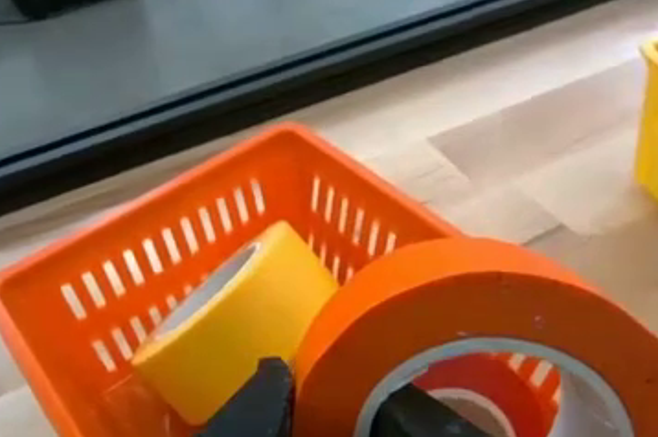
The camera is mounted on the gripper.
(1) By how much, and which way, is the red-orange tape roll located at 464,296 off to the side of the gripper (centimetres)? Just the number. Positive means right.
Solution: 1.7
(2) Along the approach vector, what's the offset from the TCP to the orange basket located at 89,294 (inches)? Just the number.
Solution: 3.0
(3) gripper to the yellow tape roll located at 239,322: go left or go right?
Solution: left
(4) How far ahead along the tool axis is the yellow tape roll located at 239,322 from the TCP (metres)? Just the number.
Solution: 0.046
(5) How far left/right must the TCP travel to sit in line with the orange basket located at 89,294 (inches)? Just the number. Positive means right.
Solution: -2.7
